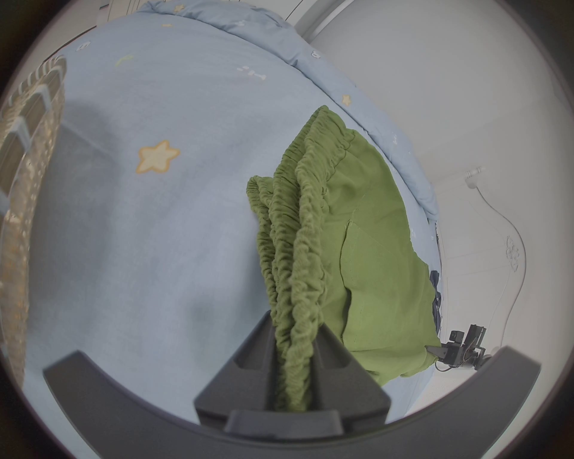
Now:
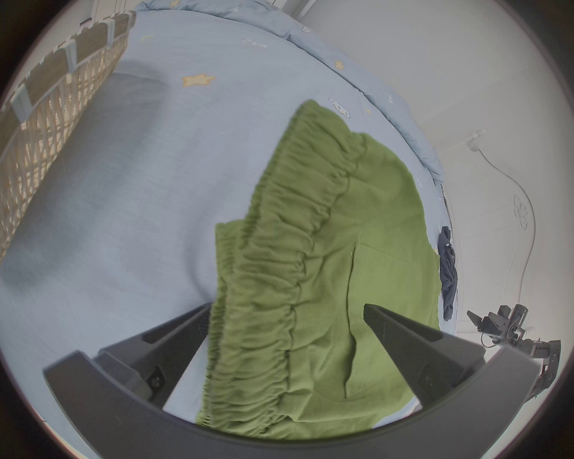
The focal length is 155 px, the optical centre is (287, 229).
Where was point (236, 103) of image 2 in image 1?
[201, 206]
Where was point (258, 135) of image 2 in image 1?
[226, 262]
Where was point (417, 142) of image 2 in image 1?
[416, 183]
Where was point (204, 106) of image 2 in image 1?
[159, 218]
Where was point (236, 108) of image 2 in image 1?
[200, 215]
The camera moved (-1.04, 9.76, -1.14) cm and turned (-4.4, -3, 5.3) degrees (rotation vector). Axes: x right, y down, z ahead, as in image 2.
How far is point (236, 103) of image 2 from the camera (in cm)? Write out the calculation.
Same point in image 1: (201, 206)
Lens distortion: too large to triangulate
Estimated depth ≈ 11.4 cm
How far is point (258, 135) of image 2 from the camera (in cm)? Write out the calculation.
Same point in image 1: (226, 262)
Lens distortion: too large to triangulate
Estimated depth ≈ 11.7 cm
